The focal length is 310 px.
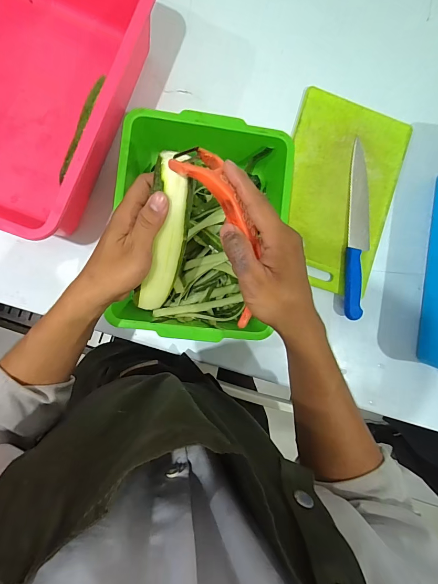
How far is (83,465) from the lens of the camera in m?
0.204

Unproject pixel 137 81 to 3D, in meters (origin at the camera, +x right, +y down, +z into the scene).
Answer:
(-0.132, -0.341, 0.507)

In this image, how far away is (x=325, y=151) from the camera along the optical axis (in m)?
0.545

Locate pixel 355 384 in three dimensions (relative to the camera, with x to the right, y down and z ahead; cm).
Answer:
(24.6, 16.6, 56.3)

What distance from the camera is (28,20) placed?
501mm

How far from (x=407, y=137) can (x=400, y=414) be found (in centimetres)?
49.9

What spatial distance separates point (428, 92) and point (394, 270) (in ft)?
1.173

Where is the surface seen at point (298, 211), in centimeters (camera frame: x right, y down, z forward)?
(13.7, -13.9, 53.8)

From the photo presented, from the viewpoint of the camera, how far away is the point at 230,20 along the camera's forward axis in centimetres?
55.3

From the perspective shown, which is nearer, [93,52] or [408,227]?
[93,52]

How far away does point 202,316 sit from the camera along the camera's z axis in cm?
45.9

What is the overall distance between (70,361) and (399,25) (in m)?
0.822

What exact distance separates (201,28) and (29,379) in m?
0.610

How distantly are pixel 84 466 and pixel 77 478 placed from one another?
0.011 metres

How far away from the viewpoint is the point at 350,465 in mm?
317

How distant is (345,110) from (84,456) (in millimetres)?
639

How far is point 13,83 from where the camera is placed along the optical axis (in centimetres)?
49.4

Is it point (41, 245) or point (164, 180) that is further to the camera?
point (41, 245)

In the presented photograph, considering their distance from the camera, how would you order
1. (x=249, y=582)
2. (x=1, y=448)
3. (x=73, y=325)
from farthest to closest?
1. (x=73, y=325)
2. (x=1, y=448)
3. (x=249, y=582)

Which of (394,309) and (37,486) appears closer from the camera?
(37,486)

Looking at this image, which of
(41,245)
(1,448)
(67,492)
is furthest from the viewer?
(41,245)

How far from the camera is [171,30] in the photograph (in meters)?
0.525

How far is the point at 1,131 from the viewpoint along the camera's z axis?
0.492m
